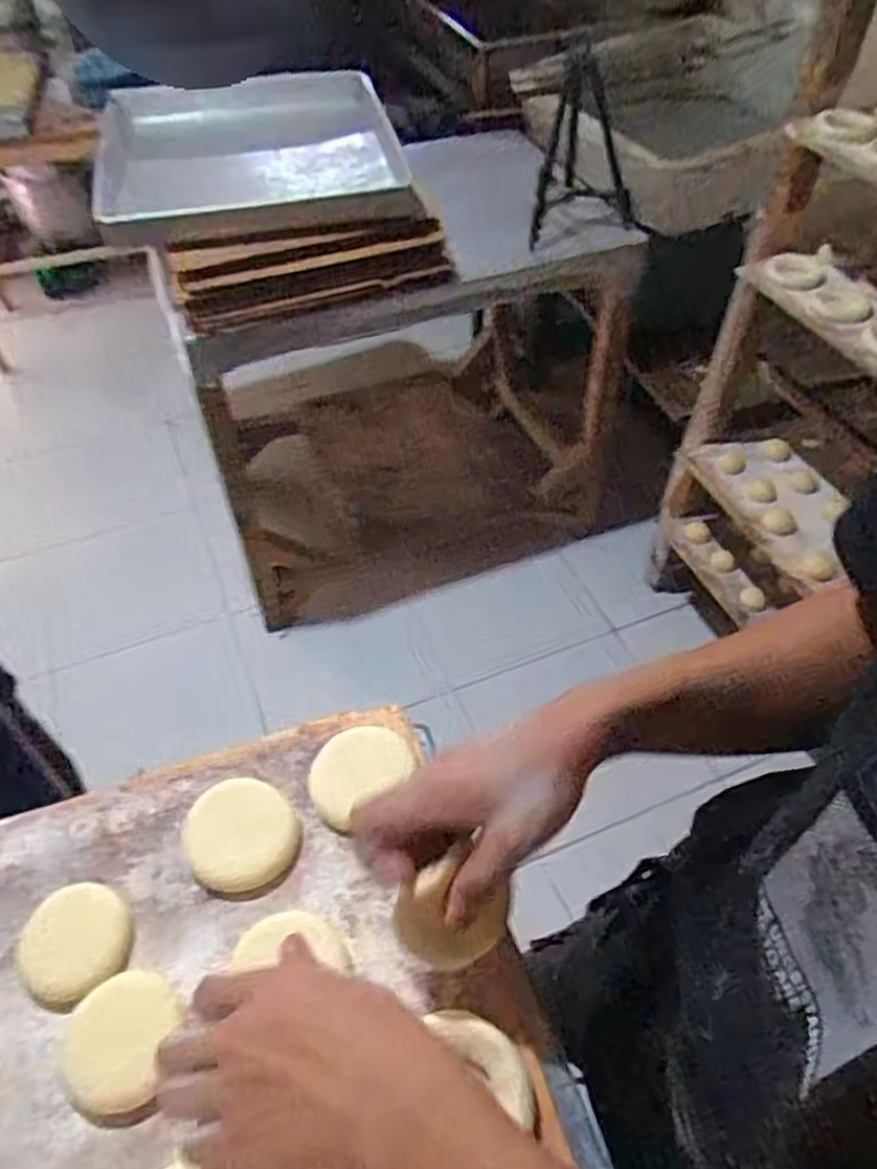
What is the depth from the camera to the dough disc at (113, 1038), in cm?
39.8
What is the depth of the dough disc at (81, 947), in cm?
43.1
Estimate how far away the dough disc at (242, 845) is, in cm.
47.1
